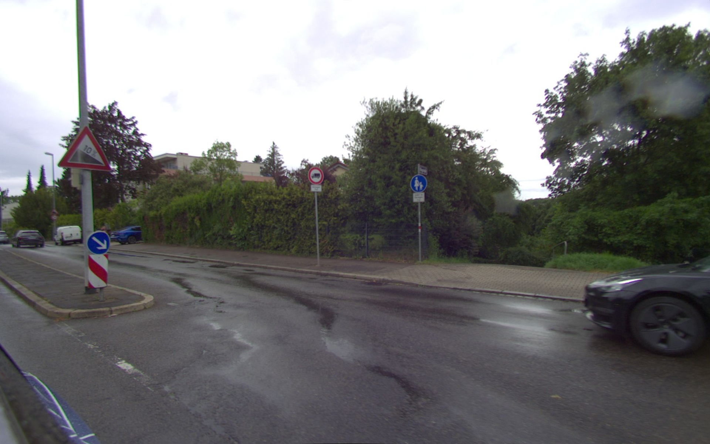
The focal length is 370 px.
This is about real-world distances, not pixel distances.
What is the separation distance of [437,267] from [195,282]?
1595 centimetres

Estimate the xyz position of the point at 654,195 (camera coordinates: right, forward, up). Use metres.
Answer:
(15.75, 19.07, 1.26)

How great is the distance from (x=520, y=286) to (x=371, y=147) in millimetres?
7868

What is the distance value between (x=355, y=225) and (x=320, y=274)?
15.6ft

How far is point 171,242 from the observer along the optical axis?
24.9 meters

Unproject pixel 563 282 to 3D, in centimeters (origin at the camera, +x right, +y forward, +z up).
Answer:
(503, 866, -141)

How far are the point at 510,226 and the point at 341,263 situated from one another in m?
17.3

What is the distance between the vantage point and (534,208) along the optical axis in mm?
27374

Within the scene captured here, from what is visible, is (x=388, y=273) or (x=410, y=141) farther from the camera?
(x=410, y=141)

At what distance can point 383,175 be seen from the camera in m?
13.6

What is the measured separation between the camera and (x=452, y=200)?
1586 cm

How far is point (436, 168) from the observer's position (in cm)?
1425

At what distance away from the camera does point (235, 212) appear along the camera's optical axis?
749 inches

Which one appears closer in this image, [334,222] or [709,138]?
[334,222]

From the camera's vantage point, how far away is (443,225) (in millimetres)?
16156

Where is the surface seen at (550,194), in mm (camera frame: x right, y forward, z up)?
(12011, 22041, 1557)

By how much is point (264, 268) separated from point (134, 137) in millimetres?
37470

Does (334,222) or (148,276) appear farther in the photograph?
(334,222)

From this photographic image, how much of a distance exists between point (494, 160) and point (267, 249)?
20.8 metres

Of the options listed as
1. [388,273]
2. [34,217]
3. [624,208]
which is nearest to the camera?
[388,273]

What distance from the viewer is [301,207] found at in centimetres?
1572

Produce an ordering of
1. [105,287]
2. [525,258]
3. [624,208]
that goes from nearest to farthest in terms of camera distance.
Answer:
[105,287], [624,208], [525,258]

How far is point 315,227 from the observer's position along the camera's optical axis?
15.2m
